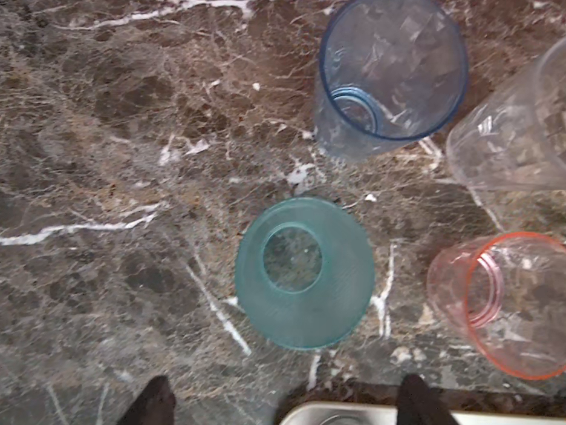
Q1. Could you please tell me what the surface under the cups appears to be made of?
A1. It appears to be brown marble or a similar stone with white veins.

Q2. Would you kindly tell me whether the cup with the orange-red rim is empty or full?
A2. The cup with the orange-red rim looks empty.

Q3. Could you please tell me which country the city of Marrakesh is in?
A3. Marrakesh is in Morocco.

Q4. Judging by the image, how wide do you think the teal tumbler at [303, 271] is?
A4. approx. 8.0 centimeters

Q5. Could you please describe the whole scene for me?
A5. Four see-through cups are seen from above on a brown, white-veined stone surface: a teal one near the middle, a blue one at the top, and a clear one and a reddish one at the right. The dark tips of a gripper and part of a shiny metallic object show at the bottom edge.

